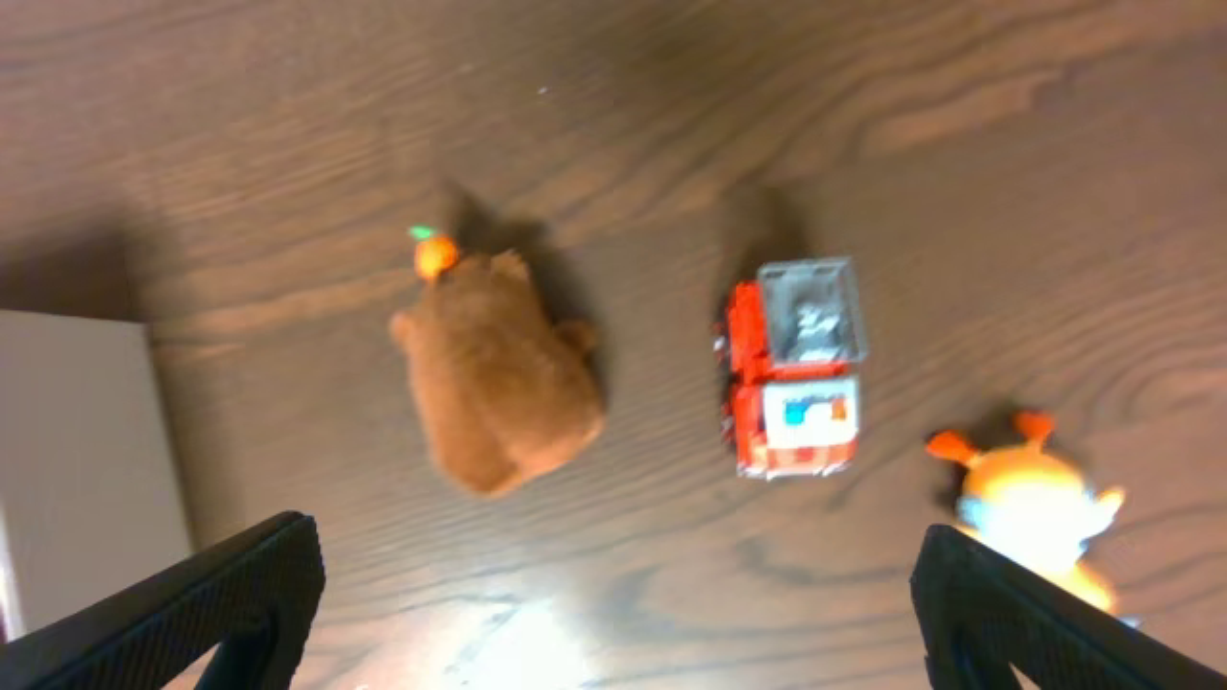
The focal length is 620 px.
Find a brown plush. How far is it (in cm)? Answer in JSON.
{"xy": [501, 376], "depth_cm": 26.5}
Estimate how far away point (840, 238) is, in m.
0.337
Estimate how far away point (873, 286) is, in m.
0.334
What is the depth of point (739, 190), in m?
0.341
